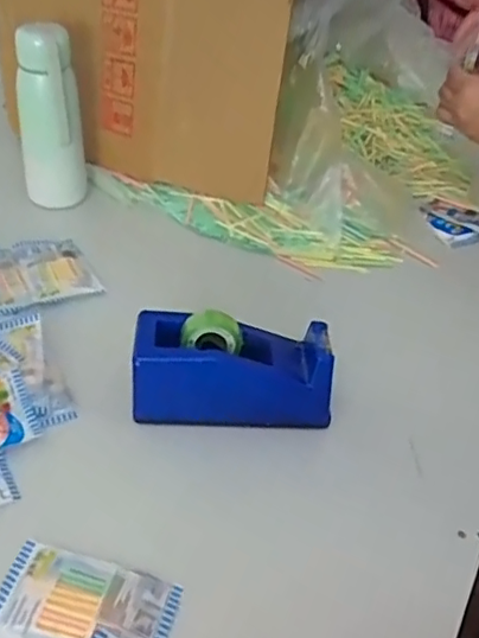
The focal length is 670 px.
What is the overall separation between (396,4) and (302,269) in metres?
0.366

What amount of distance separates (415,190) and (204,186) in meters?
0.249

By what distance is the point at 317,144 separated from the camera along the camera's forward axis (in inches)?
27.89

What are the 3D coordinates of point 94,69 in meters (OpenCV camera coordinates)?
(-0.158, -0.272, 0.723)

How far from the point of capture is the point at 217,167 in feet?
2.443

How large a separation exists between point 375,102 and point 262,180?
0.908 ft

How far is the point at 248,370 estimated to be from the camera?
1.583ft

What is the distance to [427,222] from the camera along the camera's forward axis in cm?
75.7

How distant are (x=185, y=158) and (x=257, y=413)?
358 millimetres

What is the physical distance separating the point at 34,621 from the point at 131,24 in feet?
1.842

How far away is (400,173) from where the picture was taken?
0.835 meters

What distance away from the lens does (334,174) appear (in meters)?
0.683

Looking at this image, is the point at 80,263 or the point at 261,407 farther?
the point at 80,263

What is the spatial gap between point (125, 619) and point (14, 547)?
0.301 ft

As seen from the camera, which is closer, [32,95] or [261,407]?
[261,407]

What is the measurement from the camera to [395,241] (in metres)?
0.717

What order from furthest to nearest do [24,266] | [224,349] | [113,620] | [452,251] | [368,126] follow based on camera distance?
[368,126] → [452,251] → [24,266] → [224,349] → [113,620]

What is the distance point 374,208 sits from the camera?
28.05 inches

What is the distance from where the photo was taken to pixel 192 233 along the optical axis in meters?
0.721

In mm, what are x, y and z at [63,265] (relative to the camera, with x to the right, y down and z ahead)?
(-172, -53, 647)

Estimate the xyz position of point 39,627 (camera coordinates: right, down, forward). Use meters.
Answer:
(-0.113, 0.174, 0.374)

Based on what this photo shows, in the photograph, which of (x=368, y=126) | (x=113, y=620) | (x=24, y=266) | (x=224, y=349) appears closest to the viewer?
(x=113, y=620)

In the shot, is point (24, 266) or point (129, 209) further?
point (129, 209)
